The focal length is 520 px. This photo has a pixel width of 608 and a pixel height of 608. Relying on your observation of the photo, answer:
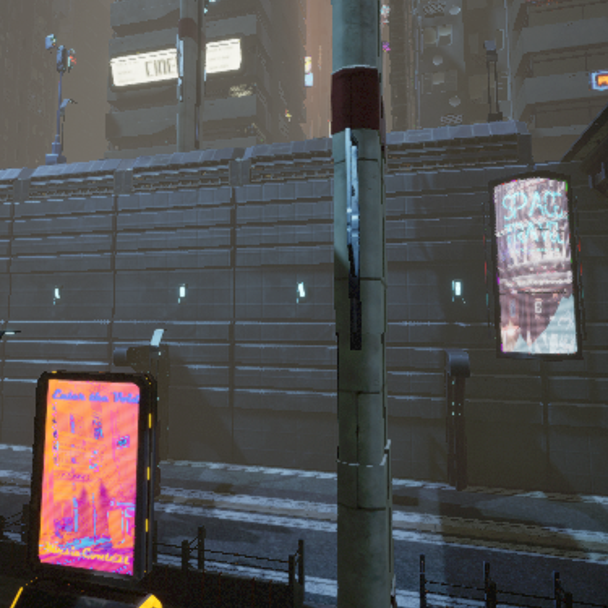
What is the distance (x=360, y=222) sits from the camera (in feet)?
28.2

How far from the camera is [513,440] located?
20.1 m

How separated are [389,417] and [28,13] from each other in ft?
181

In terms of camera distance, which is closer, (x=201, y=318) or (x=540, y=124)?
(x=201, y=318)

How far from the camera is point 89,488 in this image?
18.4 m

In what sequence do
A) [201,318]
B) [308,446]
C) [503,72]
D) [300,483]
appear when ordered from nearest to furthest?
1. [300,483]
2. [308,446]
3. [201,318]
4. [503,72]

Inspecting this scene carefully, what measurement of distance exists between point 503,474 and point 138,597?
1465 cm

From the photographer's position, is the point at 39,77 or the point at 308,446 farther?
the point at 39,77

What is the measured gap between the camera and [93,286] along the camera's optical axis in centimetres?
2408

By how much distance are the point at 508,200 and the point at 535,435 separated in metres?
8.69

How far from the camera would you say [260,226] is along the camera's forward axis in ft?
73.6

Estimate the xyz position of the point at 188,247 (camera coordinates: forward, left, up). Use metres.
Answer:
(22.89, 5.24, 2.60)

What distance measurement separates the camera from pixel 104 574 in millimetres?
9494

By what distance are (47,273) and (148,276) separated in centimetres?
551

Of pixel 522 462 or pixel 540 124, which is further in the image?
pixel 540 124

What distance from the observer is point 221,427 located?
22.5 metres

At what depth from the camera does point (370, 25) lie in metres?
8.77

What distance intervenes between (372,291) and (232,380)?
589 inches

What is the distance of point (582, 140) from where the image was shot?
18.0 metres

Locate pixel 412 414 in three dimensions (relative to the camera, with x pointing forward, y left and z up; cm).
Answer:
(2066, -406, -413)

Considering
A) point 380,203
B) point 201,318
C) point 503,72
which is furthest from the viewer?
point 503,72

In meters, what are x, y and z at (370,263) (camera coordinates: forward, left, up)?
(8.59, -1.06, 0.69)

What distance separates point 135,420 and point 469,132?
62.3 feet
